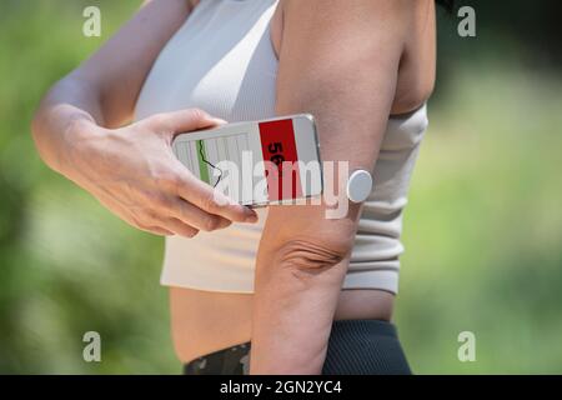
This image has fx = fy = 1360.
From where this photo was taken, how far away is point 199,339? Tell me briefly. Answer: Point 199,339 is at a depth of 1.46 m.
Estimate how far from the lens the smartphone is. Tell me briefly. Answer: The depth of the smartphone is 1.24 m.
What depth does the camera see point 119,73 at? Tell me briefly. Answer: Along the camera's viewing axis, point 119,73 is 1.56 m out.
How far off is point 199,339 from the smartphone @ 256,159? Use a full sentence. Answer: The estimated distance from point 199,339 to the smartphone @ 256,159 is 0.30 m.
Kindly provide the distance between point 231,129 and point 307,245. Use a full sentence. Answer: Measured point to point, point 231,129 and point 307,245 are 0.13 m apart.
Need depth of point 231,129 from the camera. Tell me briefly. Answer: In camera coordinates, point 231,129 has a depth of 1.25 m.
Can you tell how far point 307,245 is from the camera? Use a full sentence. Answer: From the look of it, point 307,245 is 1.26 m from the camera.
